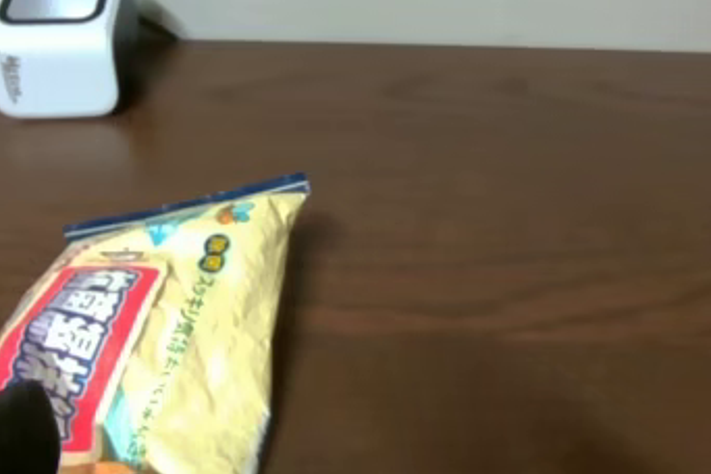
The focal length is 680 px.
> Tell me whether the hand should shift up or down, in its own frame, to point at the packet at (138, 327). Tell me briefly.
You'd move down.
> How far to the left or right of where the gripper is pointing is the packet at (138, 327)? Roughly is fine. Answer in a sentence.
The left/right displacement of the packet at (138, 327) relative to the tool tip is 93mm left.
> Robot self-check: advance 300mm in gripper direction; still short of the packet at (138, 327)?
nope
